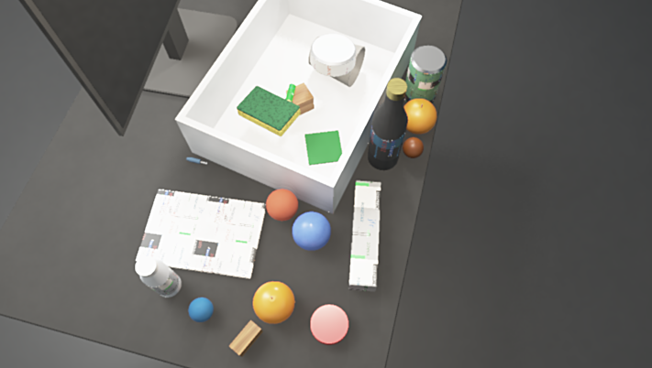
Question: Could you work out the distance between point (177, 108) and the cube seen at (303, 98) (inches)?
Answer: 10.2 inches

Question: Which object lies further away from the lens, the cube seen at (303, 98) or the ball seen at (201, 309)?
Answer: The cube

Question: please estimate depth for point (628, 161)
(Unit: inches)
Answer: 65.5 inches

Question: Tell me how far into the scene the can seen at (333, 55) sits, measured from the camera. (Unit: inches)
Answer: 36.8 inches

Question: Point (373, 207) closer than 90 inches to the lens? Return a boolean.
Answer: True

Question: Distance, the ball seen at (201, 309) to the can seen at (333, 55) (inches)?
Answer: 19.6 inches

